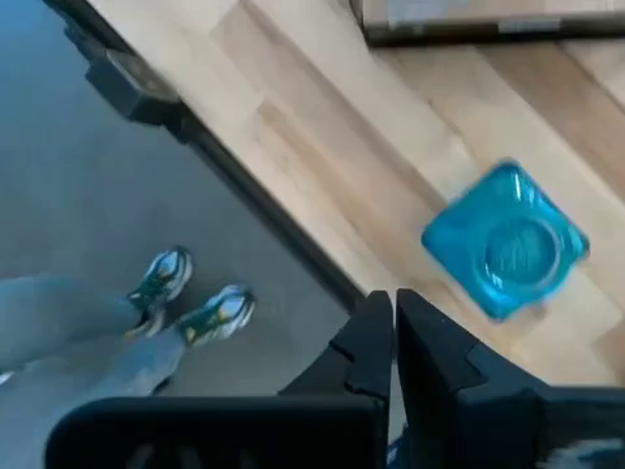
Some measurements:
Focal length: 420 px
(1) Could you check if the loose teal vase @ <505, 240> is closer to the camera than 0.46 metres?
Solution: Yes
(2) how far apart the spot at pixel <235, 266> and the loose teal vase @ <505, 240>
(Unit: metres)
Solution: 0.848
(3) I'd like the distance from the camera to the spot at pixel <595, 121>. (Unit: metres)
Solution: 0.278
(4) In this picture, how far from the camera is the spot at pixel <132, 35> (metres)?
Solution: 0.359
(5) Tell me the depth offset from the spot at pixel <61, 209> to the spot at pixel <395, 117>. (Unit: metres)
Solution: -0.796
